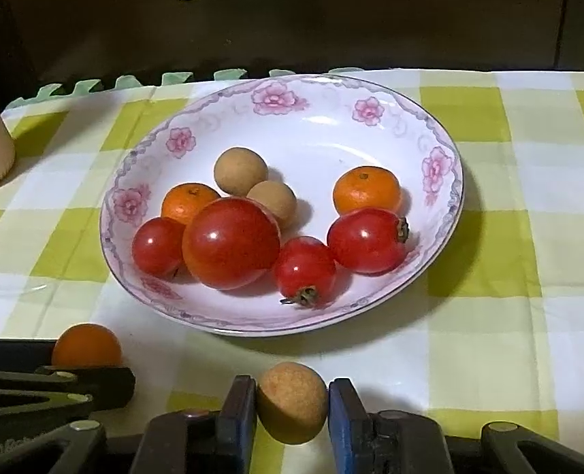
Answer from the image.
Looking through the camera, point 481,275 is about 23cm away.
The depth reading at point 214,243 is 21cm.
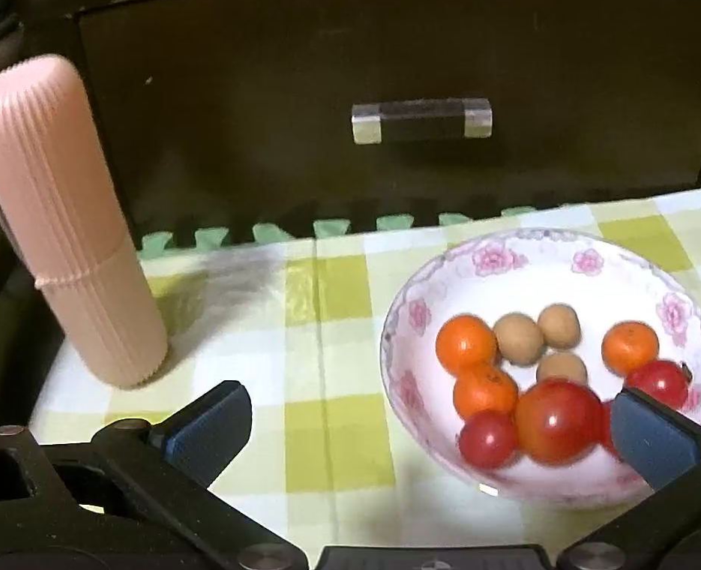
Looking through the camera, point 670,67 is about 32cm away.
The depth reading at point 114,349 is 29cm.
